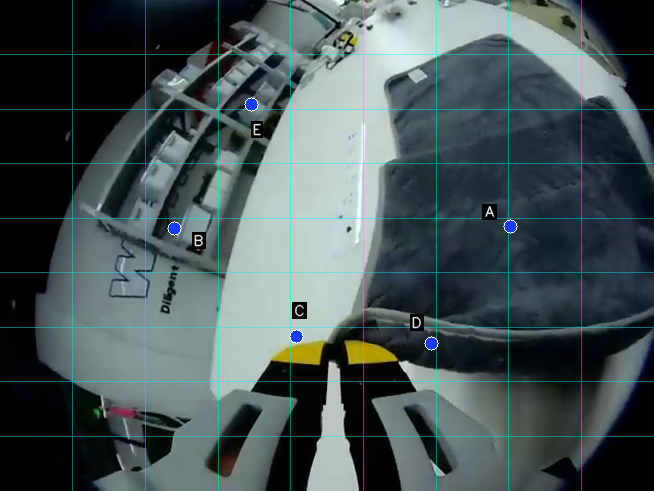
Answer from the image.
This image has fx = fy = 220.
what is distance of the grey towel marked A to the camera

Somewhere near 14.5 centimeters.

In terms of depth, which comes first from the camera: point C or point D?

Pretty sure it's point D.

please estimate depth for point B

Approximately 192.7 centimeters.

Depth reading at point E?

234.0 centimeters from the camera.

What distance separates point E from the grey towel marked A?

About 314.0 centimeters, straight-line.

